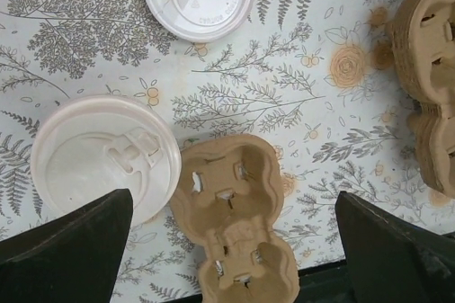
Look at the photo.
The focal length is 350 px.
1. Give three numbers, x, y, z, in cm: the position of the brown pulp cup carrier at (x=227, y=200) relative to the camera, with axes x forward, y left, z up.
(36.4, 1.0, -4.5)
